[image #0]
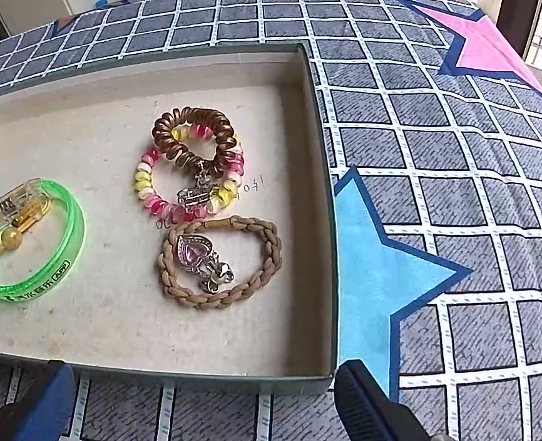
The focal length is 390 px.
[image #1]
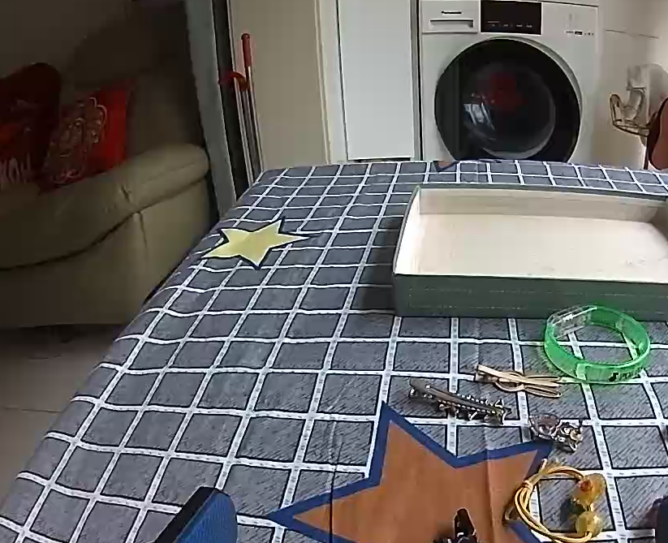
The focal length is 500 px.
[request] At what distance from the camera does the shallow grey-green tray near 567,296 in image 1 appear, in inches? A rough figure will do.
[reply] 13
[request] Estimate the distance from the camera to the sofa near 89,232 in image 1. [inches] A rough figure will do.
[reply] 47
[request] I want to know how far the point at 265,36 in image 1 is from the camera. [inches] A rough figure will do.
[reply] 51
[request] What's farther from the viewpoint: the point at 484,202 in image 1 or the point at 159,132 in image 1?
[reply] point at 159,132 in image 1
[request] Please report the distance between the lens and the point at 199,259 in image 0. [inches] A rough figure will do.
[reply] 7
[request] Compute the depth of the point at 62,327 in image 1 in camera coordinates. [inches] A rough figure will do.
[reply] 62
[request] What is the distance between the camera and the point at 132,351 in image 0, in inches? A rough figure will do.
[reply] 6
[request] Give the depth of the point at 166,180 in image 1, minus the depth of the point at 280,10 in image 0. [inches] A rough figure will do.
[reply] 38
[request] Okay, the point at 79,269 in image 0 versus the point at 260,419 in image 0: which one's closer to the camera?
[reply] point at 260,419 in image 0
